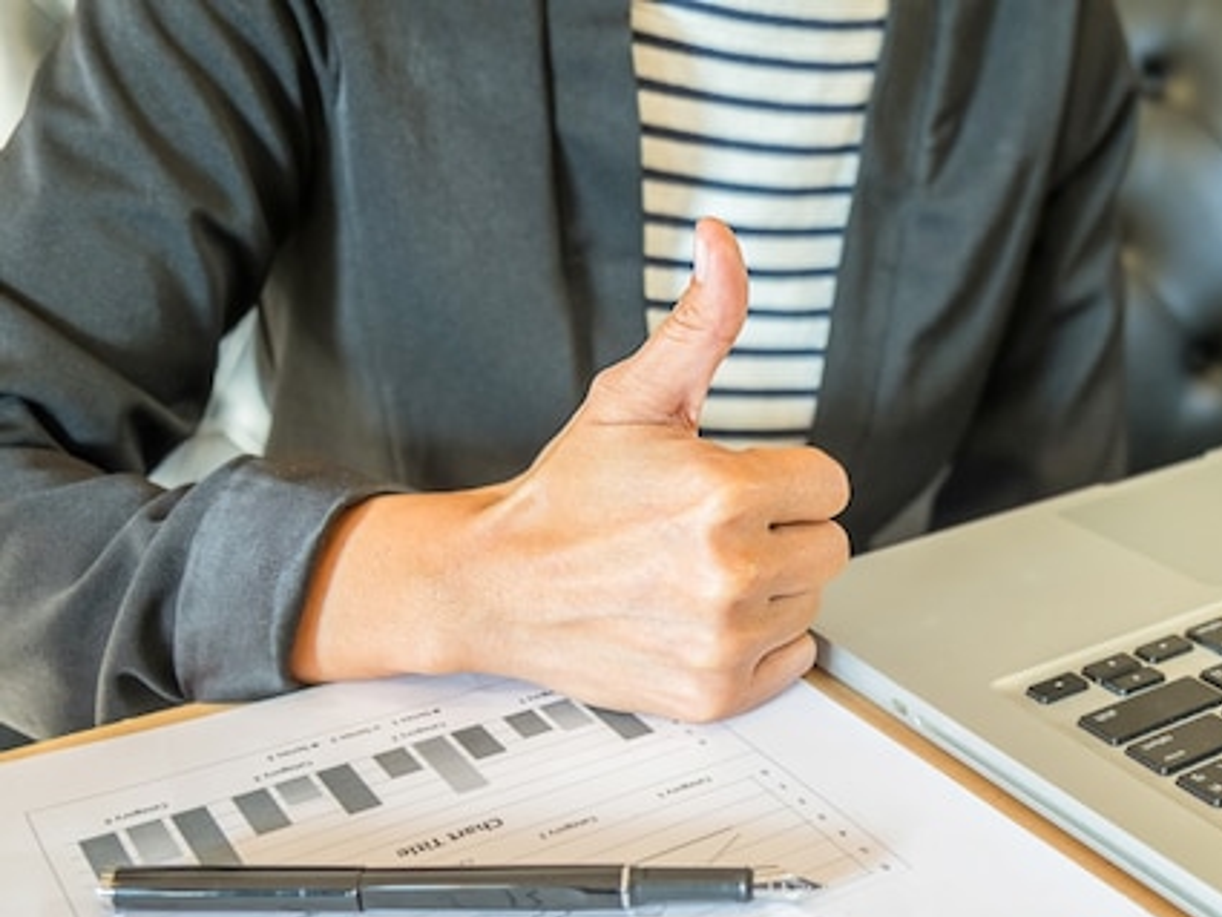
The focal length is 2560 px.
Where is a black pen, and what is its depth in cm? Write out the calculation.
Pixel: (444, 883)
Opposite edges: (99, 889), (812, 883)
Span in the image = sqrt((812 - 99)^2 + (889 - 883)^2) = 713 px
Actual span: about 13.6 cm
Distance from the camera = focal length * actual span / span in the image = 2560 * 13.6 / 713 = 48.8 cm
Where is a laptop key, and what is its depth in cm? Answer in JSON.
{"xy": [1151, 711], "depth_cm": 56.2}
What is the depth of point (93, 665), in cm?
61.3
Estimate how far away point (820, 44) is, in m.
0.795
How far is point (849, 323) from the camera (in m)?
0.826
